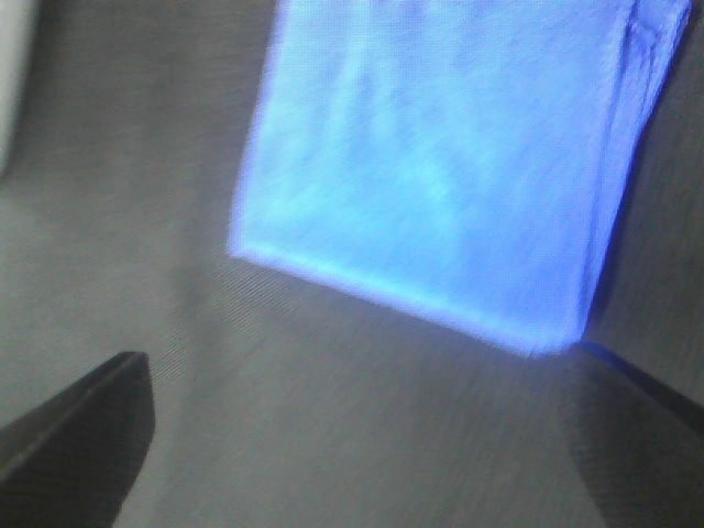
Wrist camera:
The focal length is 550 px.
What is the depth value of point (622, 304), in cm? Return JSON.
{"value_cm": 23.4}
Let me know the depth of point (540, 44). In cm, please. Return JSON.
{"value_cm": 22.4}
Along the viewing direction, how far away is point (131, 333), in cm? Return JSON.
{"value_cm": 37.0}
